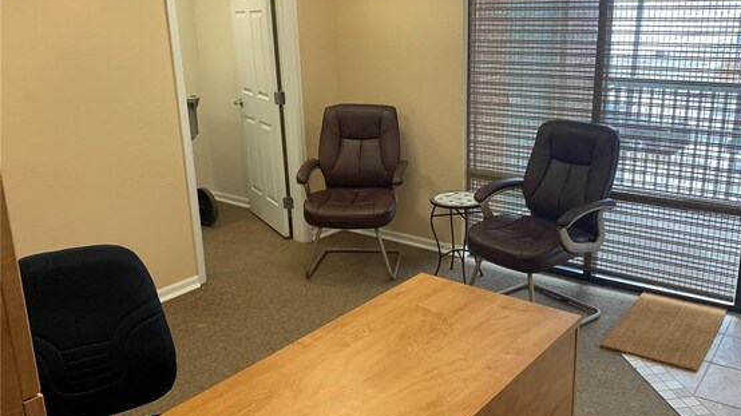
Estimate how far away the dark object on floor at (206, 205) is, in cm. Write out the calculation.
Edges: (205, 187), (210, 227)
Real span ≈ 32.0 cm
Span in the image = sqrt((210 - 205)^2 + (227 - 187)^2) = 40 px
Focal length ≈ 640 px
Distance from the camera = focal length * real span / span in the image = 640 * 32.0 / 40 = 512.0 cm
